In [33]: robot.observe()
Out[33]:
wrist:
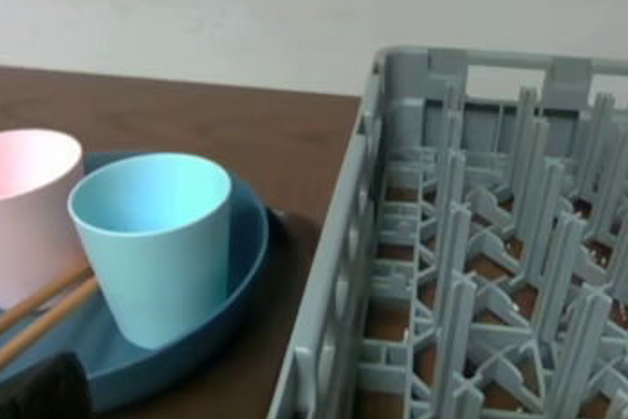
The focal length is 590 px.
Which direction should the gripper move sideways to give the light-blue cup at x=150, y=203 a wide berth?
right
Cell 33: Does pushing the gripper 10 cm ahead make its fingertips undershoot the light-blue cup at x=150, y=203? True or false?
true
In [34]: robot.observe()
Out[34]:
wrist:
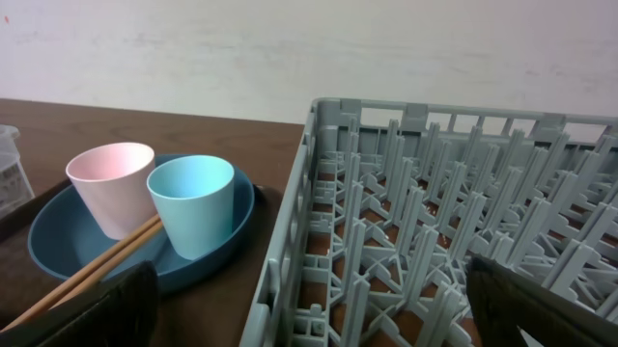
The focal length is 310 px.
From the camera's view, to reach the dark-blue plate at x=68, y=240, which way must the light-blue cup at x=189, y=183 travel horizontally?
left
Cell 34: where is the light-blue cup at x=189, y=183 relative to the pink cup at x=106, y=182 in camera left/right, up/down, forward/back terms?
6.0 cm to the right, 0.2 cm down and 3.9 cm forward
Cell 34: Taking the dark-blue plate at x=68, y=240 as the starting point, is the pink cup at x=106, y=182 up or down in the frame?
up
